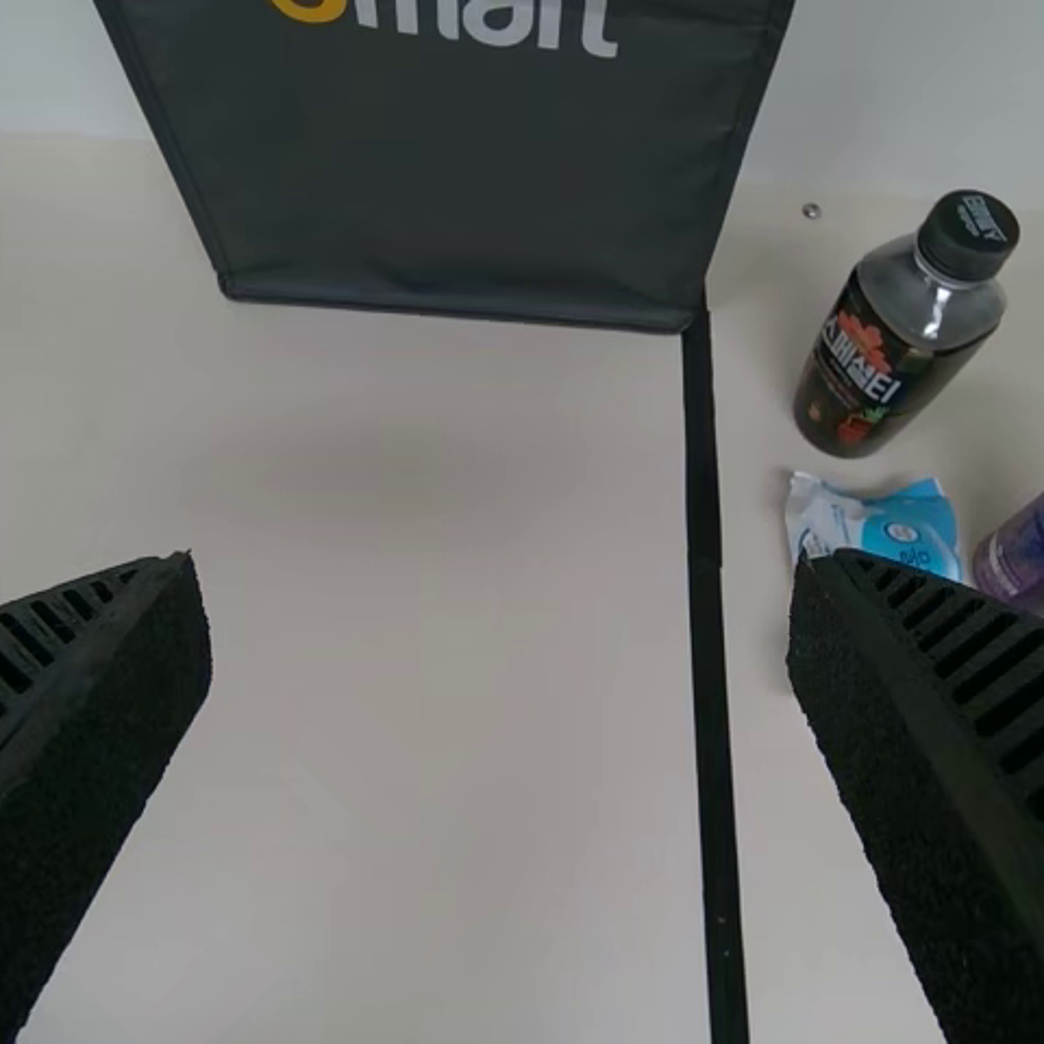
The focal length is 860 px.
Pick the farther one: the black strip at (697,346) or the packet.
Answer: black strip
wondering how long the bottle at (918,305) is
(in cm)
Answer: 16.3
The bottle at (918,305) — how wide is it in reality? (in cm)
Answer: 6.8
